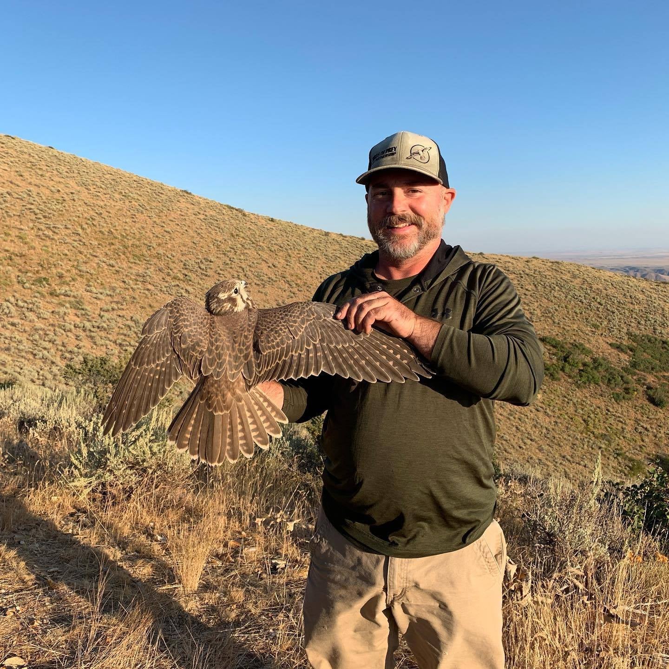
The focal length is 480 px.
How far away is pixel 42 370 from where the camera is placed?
14.7 metres

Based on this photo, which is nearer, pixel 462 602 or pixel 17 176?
pixel 462 602

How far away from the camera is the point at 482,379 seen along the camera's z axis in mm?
1969

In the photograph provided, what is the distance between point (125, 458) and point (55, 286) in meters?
20.0

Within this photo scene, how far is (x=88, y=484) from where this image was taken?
4941 millimetres

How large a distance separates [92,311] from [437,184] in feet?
69.9

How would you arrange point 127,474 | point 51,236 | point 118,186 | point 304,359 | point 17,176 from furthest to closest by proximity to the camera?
point 118,186, point 17,176, point 51,236, point 127,474, point 304,359

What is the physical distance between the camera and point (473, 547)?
2.22 m

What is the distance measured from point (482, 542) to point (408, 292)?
1.24 m

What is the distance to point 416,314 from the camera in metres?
2.09

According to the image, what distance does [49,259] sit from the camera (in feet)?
78.9

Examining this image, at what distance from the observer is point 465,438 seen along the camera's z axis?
2176 millimetres

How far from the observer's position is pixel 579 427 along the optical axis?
22938 millimetres

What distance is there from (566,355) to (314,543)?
1203 inches

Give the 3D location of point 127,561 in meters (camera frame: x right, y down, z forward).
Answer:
(-1.76, 1.94, 4.08)

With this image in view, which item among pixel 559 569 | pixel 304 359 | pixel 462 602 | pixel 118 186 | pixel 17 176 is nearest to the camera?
pixel 462 602

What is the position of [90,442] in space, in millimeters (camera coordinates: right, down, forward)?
(-2903, 1287, 5695)

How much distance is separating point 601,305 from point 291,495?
132 feet

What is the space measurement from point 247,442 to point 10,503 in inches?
132

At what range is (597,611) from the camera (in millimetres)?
3088

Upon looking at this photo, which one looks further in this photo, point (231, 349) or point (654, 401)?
point (654, 401)

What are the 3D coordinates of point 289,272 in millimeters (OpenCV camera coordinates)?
(-2990, -4168, 31891)

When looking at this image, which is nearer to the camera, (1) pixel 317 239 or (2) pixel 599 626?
(2) pixel 599 626
